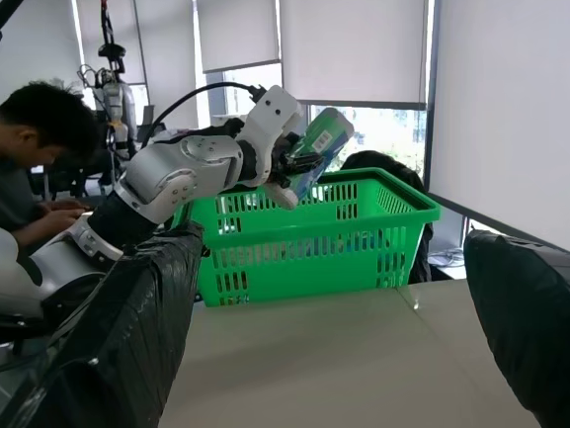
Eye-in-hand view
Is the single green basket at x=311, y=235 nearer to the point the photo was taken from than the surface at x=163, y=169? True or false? False.
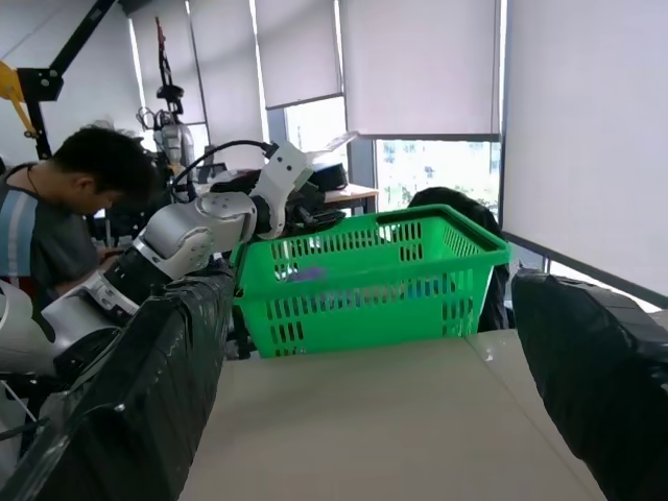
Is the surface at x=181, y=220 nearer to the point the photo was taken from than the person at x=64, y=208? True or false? True.
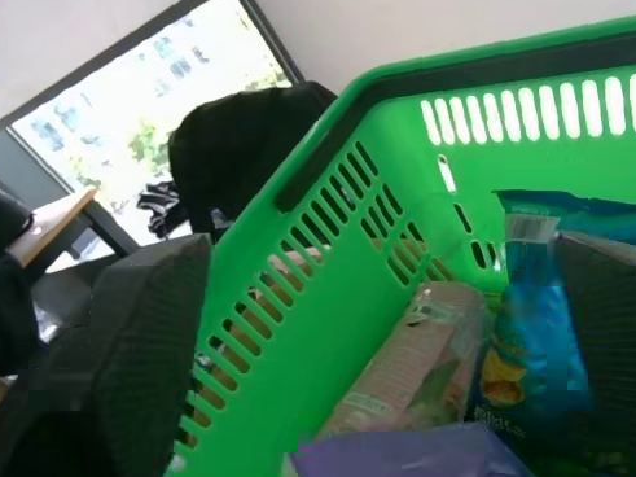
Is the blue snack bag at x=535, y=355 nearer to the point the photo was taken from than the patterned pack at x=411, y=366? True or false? True.
